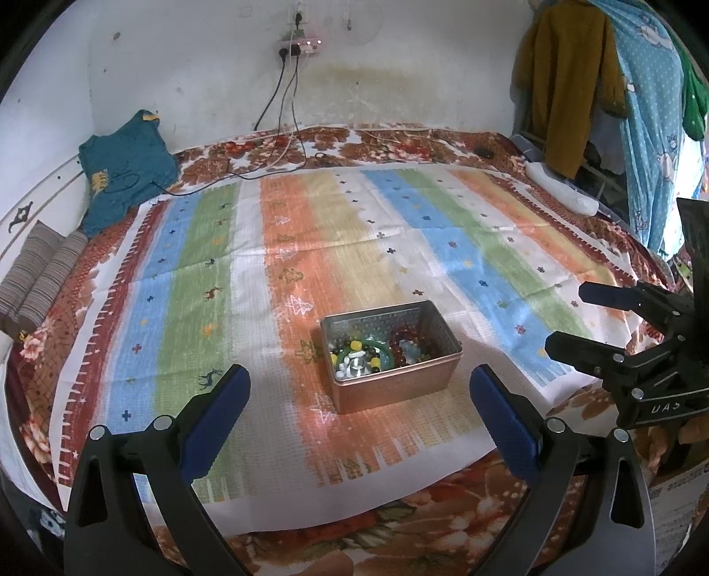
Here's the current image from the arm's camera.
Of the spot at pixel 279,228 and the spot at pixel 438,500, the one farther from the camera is the spot at pixel 279,228.
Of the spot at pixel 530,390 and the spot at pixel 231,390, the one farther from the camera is the spot at pixel 530,390.
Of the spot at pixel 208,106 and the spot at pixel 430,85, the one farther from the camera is the spot at pixel 430,85.
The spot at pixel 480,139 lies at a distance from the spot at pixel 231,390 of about 56 in.
